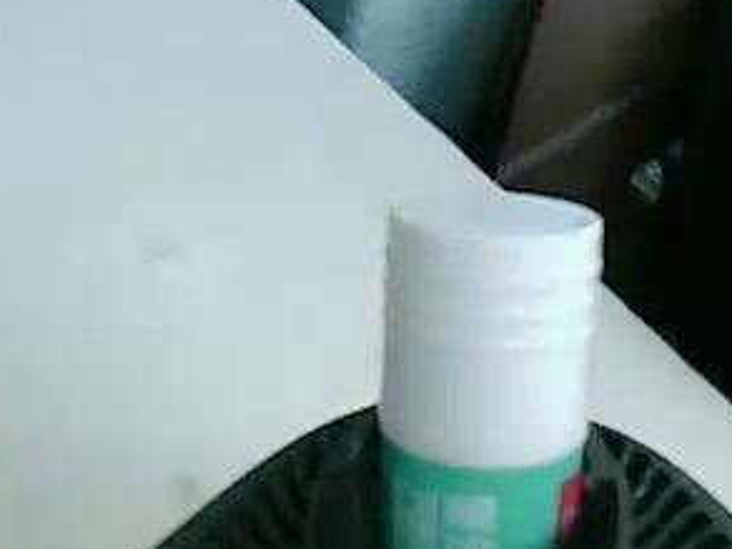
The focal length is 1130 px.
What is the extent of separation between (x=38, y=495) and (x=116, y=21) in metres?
0.284

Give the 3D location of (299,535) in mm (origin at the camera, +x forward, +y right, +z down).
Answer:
(112, -6, 25)

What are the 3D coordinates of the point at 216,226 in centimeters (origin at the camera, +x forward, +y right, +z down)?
(55.6, -7.1, -2.3)

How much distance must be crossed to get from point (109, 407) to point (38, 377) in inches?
1.19

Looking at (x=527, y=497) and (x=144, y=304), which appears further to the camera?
(x=144, y=304)

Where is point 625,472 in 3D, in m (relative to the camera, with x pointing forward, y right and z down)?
(0.122, 0.028, 0.022)

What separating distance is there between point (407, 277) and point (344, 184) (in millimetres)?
474

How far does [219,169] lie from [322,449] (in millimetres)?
463

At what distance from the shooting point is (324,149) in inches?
23.91

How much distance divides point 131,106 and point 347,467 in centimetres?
49.3

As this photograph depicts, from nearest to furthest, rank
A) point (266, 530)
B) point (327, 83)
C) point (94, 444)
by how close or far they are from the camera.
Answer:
point (266, 530) → point (94, 444) → point (327, 83)

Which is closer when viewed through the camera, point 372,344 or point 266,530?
point 266,530

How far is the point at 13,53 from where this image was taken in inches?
23.30

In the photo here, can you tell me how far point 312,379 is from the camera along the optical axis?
0.513m

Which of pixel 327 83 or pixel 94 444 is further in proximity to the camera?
pixel 327 83

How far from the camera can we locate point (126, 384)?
0.489 m

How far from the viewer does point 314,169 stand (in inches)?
23.53

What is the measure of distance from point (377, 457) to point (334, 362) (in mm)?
391

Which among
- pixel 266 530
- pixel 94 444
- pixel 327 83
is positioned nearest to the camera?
pixel 266 530

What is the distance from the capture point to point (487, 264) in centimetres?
11.9

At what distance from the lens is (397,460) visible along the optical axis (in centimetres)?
12.8

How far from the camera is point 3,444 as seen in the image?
457 millimetres

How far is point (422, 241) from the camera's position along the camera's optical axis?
12.1cm
